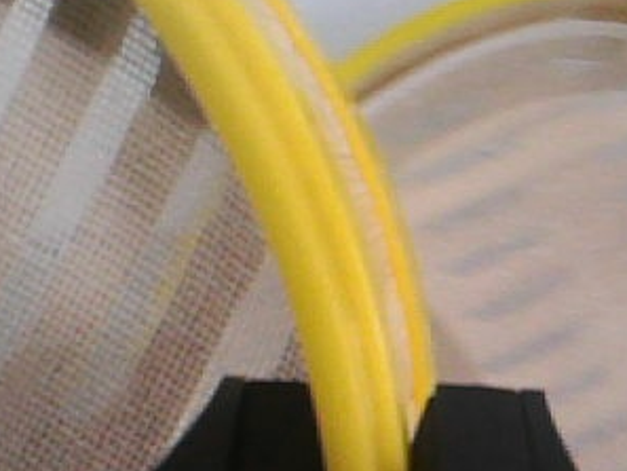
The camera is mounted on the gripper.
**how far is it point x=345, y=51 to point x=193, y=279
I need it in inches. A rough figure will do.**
Just about 7 inches.

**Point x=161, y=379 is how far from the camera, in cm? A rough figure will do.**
The camera is 15 centimetres from point x=161, y=379.

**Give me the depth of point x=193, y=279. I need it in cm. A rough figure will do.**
Somewhere near 15 centimetres.

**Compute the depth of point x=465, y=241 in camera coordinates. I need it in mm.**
271 millimetres or so.

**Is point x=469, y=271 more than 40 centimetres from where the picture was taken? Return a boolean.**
False

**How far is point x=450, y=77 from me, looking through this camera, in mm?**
Close to 268 millimetres.

